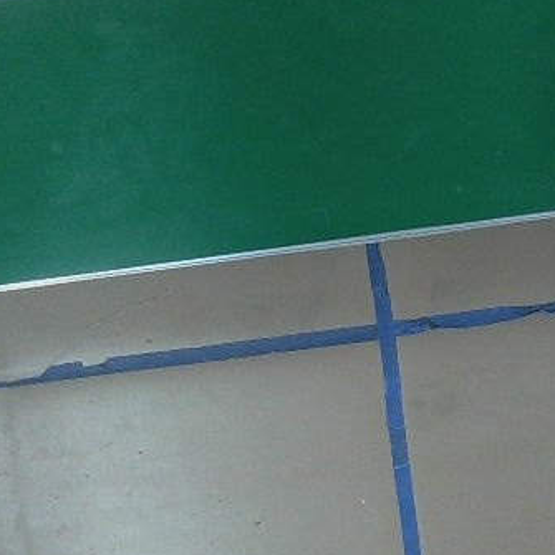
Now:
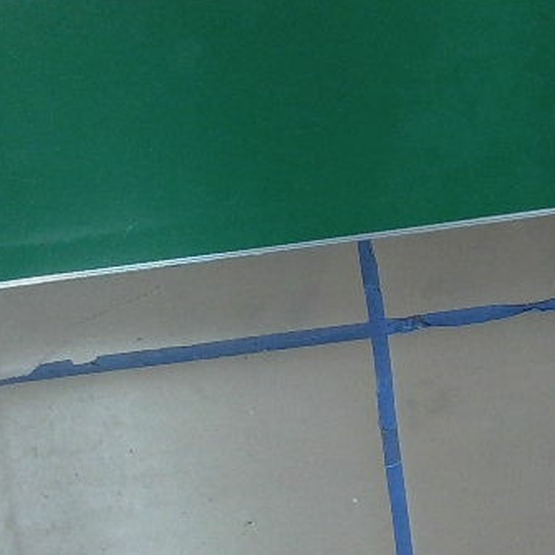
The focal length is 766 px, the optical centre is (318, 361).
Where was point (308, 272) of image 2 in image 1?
[317, 274]
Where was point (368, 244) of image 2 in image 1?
[377, 247]
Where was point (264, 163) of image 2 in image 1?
[274, 166]
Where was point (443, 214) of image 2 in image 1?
[451, 216]
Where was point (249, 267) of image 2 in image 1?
[258, 270]
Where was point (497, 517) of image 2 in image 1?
[505, 518]
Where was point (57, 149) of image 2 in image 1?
[69, 153]
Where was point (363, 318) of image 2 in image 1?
[372, 320]
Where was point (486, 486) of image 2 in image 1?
[493, 487]
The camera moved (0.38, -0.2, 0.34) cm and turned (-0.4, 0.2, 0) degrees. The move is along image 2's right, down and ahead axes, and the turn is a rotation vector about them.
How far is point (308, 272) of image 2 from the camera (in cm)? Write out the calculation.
In image 1: (317, 274)
Lens distortion: small
Without the rotation = (317, 274) rotated by (0.4, -0.2, 0) degrees = (314, 269)
Disparity in x = 314 - 308 = 6 px, too small to triangulate
Depth by eye ≈ 47.7 cm
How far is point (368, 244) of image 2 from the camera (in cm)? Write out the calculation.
In image 1: (377, 247)
Lens distortion: small
Without the rotation = (377, 247) rotated by (0.4, -0.2, 0) degrees = (374, 242)
Disparity in x = 374 - 368 = 6 px, too small to triangulate
Depth by eye ≈ 47.5 cm
